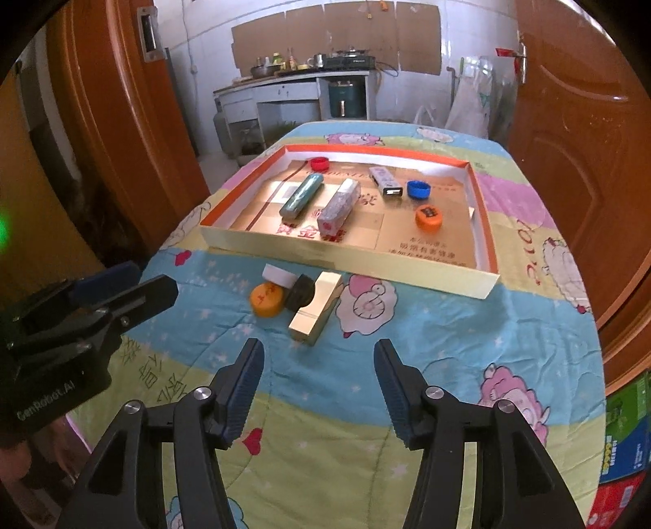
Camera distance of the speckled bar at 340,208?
Approximately 25.4 centimeters.
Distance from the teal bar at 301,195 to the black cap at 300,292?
Approximately 14.5 centimeters.
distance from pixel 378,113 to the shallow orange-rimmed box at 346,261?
Approximately 201.6 centimeters.
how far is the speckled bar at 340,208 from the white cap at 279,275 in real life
Approximately 10.2 centimeters.
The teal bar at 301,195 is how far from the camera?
Approximately 29.1 centimeters.
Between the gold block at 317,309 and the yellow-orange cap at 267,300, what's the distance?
Approximately 4.6 centimeters.
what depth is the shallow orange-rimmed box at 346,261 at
Approximately 21.5 centimeters.
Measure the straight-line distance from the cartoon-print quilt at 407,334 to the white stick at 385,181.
Approximately 19.5 centimeters.
